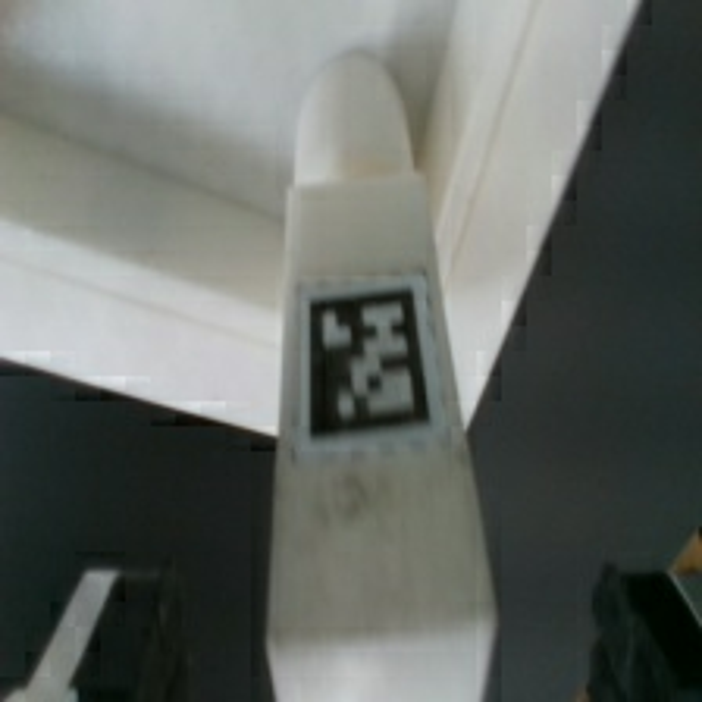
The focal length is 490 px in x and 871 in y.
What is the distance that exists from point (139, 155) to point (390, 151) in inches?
2.92

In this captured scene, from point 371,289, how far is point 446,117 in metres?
0.047

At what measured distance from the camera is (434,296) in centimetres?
9.4

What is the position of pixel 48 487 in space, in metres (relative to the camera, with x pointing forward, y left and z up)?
(0.198, 0.122, -0.032)

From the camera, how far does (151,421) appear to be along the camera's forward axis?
0.187 metres

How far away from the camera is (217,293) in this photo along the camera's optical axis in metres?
0.132

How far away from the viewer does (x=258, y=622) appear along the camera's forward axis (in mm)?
242

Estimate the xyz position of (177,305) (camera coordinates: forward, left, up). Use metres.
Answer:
(0.133, 0.048, 0.006)

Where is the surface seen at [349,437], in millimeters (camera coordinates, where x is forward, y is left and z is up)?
(81, 1, -8)

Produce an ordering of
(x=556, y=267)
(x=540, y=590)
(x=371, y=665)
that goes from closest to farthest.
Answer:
1. (x=371, y=665)
2. (x=556, y=267)
3. (x=540, y=590)

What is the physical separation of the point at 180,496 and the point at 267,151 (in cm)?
10.2

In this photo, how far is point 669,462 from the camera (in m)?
0.213

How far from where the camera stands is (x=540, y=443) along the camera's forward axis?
203 millimetres

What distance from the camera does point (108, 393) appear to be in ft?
0.592

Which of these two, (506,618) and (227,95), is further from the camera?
(506,618)

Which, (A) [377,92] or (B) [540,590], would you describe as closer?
(A) [377,92]

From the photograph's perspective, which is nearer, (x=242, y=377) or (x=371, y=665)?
(x=371, y=665)

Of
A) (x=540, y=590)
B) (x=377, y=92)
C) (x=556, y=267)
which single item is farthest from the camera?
(x=540, y=590)

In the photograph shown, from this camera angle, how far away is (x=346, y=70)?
0.130 m

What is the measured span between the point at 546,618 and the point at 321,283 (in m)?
0.208

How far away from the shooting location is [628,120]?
0.149 metres

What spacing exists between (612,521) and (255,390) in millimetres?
172

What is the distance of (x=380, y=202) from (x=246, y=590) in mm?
161
